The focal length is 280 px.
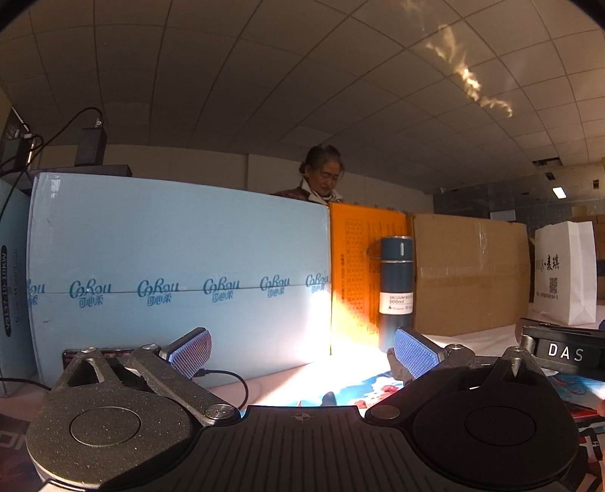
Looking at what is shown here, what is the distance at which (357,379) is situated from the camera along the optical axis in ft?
1.220

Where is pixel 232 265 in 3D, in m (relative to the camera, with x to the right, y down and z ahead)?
(-0.094, 0.005, 0.366)

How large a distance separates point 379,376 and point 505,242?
50.4 cm

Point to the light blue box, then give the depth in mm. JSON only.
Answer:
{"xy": [178, 273], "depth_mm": 316}

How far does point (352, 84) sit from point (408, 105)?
2.371 ft

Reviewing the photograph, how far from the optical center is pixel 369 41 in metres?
1.665

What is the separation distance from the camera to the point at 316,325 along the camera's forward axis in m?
0.463

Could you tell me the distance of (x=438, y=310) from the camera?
555 mm

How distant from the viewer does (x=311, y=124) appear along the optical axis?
3.130m

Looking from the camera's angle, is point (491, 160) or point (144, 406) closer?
point (144, 406)

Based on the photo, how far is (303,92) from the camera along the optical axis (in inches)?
96.99

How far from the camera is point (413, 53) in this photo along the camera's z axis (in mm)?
1746

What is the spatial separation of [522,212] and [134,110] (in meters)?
7.012

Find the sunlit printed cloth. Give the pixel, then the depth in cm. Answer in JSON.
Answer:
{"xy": [344, 393], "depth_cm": 32.7}

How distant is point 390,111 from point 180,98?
7.395ft

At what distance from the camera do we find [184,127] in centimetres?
293.9

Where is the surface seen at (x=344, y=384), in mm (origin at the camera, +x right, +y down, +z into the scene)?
(55, 168, 358)

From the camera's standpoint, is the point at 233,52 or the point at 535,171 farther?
the point at 535,171

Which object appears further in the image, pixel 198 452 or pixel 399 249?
pixel 399 249
